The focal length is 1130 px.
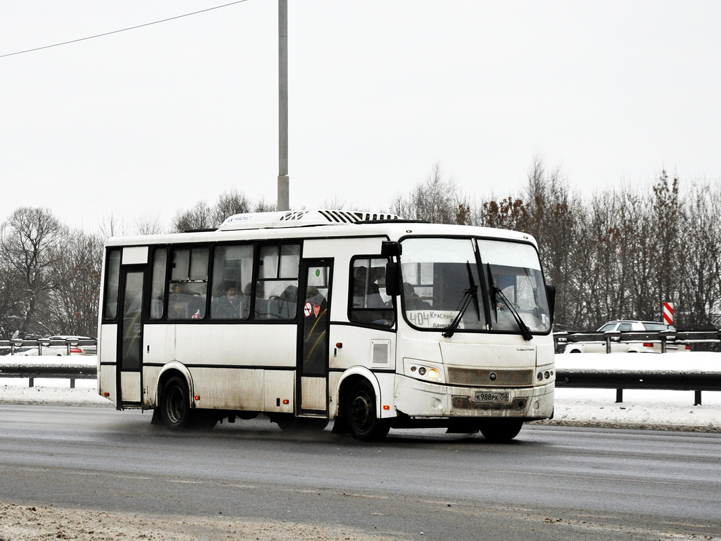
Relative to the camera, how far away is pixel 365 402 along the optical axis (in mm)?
14900

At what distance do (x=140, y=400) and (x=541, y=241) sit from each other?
160ft

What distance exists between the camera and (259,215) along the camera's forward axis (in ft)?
56.6

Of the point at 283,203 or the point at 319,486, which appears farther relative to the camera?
the point at 283,203

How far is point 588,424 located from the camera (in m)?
19.0

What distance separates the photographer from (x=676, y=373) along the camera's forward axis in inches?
791

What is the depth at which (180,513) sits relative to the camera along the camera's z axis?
8.69m

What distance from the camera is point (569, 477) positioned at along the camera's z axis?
35.6ft

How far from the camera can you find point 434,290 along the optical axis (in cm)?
1470

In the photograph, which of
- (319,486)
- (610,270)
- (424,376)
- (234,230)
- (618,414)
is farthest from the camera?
(610,270)

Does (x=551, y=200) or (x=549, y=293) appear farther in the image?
(x=551, y=200)

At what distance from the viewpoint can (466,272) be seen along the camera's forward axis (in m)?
14.9

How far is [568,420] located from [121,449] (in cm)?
873

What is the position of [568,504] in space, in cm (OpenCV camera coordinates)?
(167, 188, 909)

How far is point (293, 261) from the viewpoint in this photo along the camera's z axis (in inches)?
635

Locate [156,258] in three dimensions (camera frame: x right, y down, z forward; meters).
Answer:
(-3.28, -0.19, 18.15)

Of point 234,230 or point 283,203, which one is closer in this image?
point 234,230

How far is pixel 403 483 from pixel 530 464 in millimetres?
2204

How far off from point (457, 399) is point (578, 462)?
2306 millimetres

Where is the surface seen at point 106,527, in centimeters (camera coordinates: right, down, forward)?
(-177, 179, 787)

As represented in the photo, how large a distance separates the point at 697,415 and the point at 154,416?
933 centimetres

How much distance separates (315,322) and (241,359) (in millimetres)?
1538

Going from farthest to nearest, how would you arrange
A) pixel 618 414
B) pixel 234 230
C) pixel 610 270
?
pixel 610 270 → pixel 618 414 → pixel 234 230
